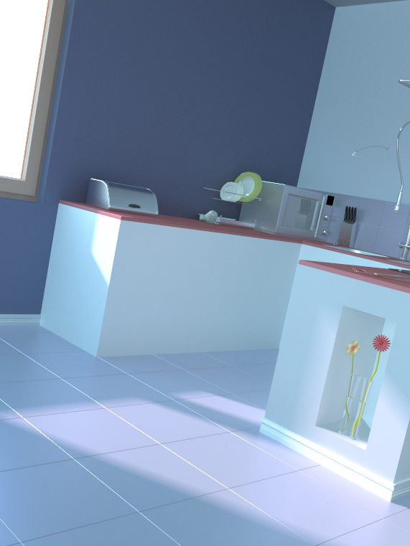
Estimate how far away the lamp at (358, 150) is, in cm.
434.4
